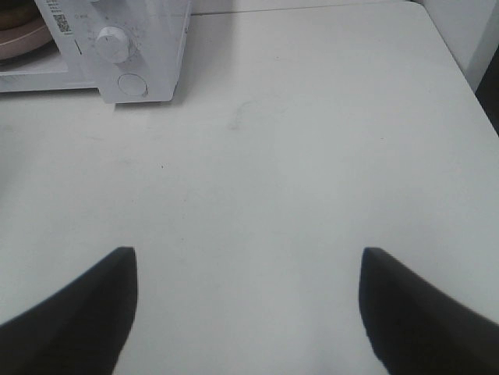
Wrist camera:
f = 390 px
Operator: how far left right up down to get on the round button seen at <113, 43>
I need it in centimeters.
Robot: 14.3 centimetres left and 5.0 centimetres up in the tool frame.
